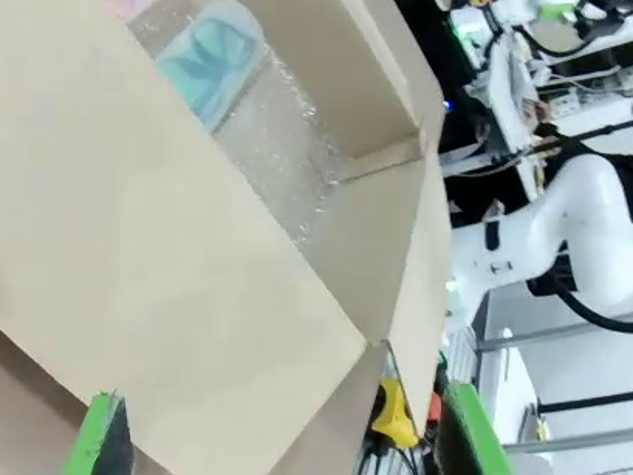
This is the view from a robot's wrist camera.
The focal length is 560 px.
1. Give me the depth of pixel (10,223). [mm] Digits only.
201
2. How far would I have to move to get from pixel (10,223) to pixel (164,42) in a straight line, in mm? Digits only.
224
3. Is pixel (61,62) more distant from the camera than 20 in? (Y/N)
N
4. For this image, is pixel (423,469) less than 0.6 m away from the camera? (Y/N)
N
